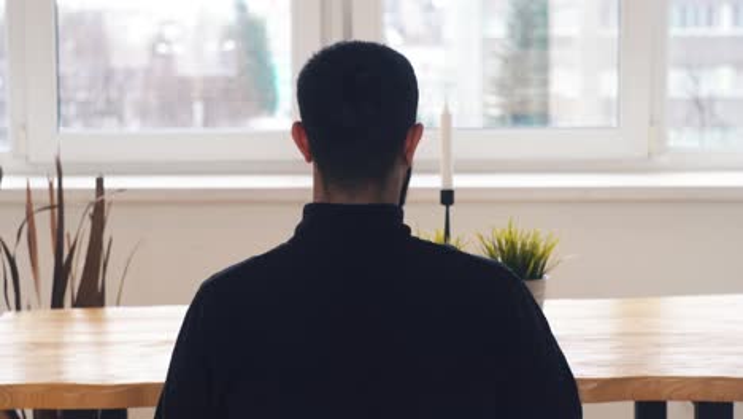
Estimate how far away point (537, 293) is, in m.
2.938
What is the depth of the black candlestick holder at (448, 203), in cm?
289.3
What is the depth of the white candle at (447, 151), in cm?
289.0
